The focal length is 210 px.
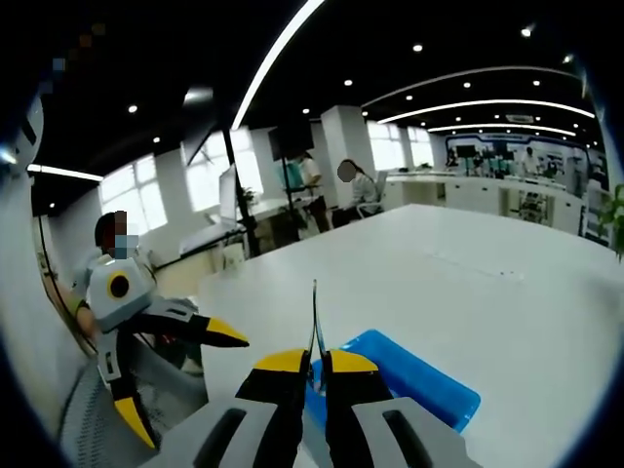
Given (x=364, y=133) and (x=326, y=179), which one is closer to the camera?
(x=364, y=133)

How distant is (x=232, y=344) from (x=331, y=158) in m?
4.398

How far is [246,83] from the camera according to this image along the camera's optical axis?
2136 millimetres

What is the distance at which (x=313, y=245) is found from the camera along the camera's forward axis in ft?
2.441

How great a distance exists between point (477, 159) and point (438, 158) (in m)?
1.738

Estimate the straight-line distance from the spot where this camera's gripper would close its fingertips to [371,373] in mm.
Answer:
57

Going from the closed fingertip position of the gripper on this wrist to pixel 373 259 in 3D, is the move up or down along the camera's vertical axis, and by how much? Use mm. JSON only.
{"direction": "up", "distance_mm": 36}

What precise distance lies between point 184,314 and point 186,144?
96.9 centimetres

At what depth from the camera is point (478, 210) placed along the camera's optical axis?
1851mm

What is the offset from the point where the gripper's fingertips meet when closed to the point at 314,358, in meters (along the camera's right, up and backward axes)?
(-0.004, -0.095, -0.145)

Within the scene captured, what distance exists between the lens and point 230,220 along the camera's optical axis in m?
0.776

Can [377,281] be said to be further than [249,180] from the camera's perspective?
No

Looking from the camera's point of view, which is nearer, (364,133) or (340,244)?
(340,244)

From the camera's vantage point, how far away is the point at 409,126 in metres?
4.916

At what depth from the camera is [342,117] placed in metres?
3.408

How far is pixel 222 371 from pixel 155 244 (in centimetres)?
418.3

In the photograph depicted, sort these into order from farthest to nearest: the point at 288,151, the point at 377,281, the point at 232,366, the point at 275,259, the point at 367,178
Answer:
the point at 367,178, the point at 288,151, the point at 275,259, the point at 377,281, the point at 232,366

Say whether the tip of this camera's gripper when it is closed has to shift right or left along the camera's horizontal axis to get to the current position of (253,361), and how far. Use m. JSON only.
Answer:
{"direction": "left", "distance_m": 0.101}

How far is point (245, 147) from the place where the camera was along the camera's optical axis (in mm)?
3679

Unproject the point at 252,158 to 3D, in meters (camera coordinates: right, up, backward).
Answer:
(-1.285, 1.891, -3.791)

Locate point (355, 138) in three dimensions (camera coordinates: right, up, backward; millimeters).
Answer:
(818, 2239, -3639)

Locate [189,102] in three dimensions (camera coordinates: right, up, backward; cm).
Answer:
(-54.7, 64.7, -59.9)

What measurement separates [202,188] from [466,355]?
4.231m

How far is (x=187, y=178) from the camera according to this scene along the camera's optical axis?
325.2cm

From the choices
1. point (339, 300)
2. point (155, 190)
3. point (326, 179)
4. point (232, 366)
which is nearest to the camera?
point (232, 366)

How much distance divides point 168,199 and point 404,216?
4028 mm

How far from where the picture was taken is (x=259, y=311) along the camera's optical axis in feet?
1.354
